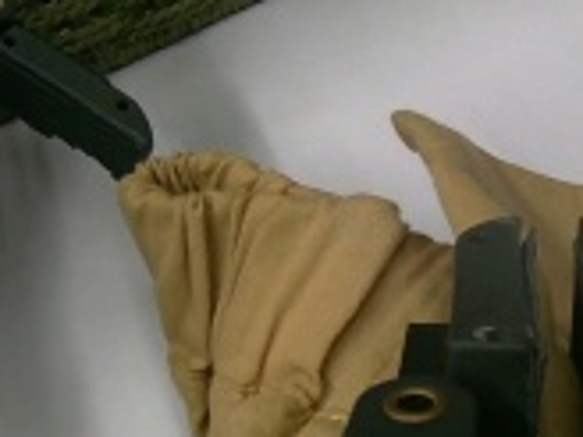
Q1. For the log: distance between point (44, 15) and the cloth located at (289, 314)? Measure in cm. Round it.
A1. 17

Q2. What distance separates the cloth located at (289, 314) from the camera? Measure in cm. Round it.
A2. 14

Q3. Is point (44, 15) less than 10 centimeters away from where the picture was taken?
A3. No.

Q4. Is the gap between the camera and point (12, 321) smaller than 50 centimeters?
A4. Yes.

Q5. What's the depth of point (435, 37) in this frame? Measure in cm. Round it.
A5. 25

